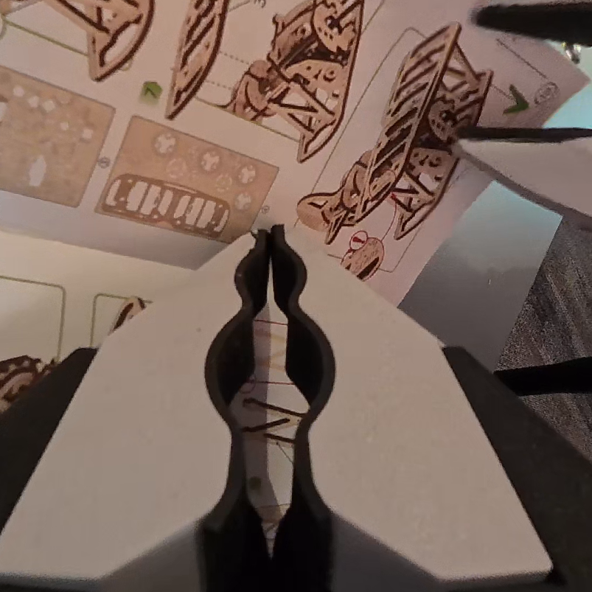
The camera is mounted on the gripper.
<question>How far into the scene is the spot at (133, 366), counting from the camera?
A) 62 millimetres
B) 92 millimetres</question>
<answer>B)</answer>
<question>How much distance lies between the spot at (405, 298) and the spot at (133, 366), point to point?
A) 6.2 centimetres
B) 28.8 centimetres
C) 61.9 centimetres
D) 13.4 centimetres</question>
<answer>D)</answer>
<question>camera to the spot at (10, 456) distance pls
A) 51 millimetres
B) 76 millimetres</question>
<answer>B)</answer>
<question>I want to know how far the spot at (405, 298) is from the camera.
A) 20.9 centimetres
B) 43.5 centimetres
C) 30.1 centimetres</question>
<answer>A)</answer>
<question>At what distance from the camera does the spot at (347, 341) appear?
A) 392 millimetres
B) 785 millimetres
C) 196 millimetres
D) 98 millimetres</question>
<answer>D)</answer>
